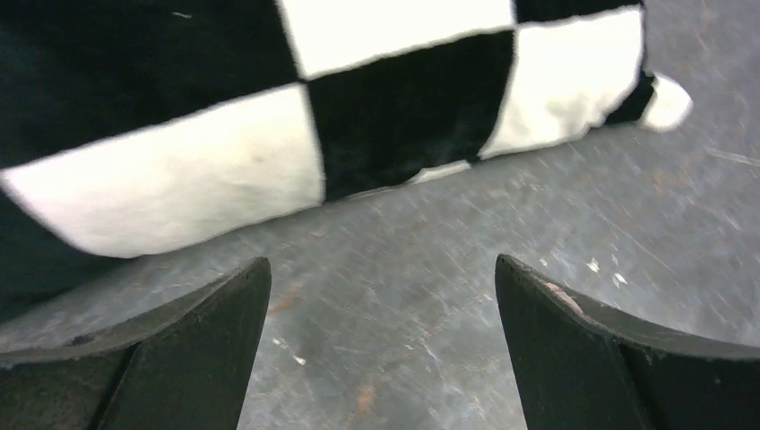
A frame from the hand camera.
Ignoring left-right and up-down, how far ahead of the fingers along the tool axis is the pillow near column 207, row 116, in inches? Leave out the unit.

3.4

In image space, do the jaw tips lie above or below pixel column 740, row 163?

below

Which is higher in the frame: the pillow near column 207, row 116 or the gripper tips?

the pillow near column 207, row 116

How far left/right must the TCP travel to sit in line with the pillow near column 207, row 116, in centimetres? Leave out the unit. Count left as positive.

9.0

